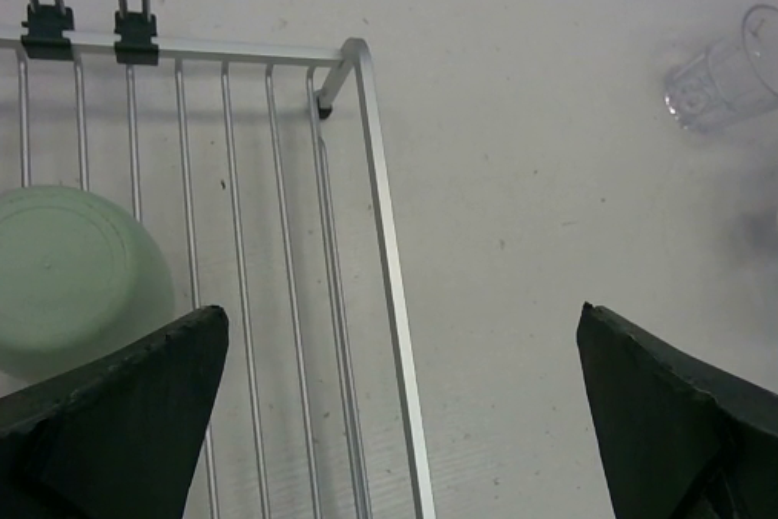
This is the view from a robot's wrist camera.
Which half of the photo could you skip when looking for the pale green cup, left or right? right
Would the pale green cup mostly fit inside a crop of the image's right half? no
